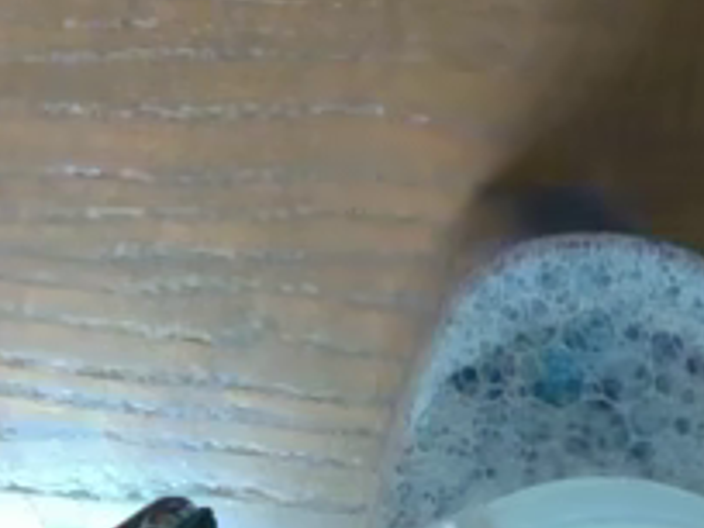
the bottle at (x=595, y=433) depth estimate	93 mm
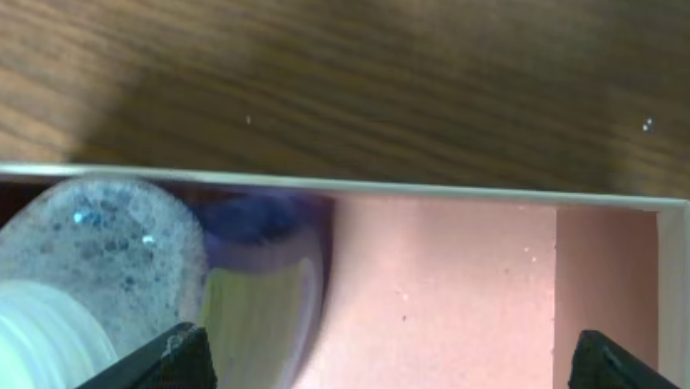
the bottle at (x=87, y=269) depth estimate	113 mm
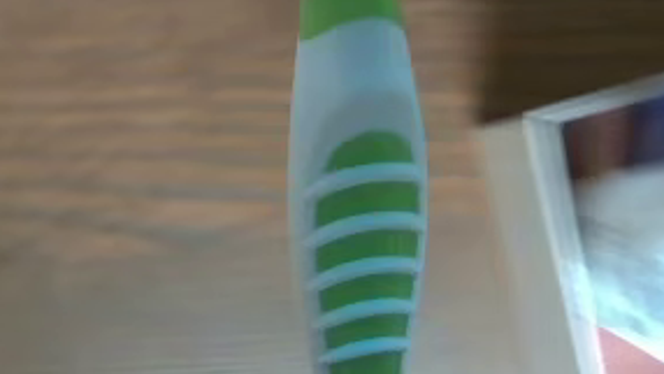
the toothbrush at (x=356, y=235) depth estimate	72 mm
